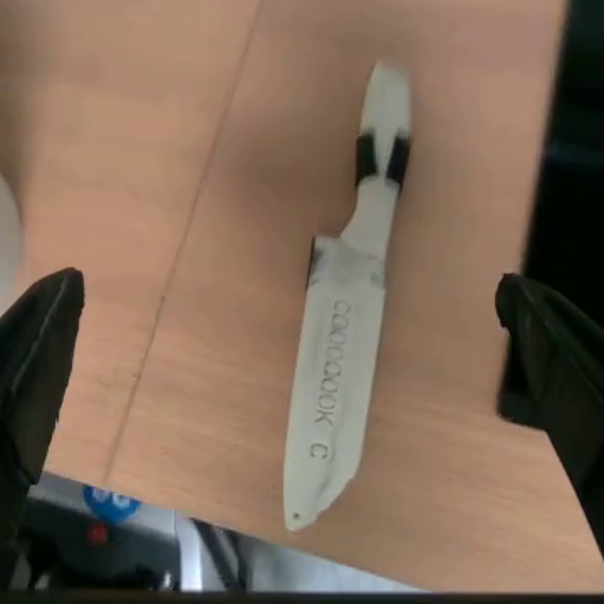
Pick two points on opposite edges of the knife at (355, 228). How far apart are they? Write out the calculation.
True span: about 28.8 cm
Endpoints: (313, 522), (379, 64)
Span in pixels = sqrt((379 - 313)^2 + (522 - 64)^2) = 463 px
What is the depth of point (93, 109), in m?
0.377
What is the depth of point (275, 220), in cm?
34.6
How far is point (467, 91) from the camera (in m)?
0.357
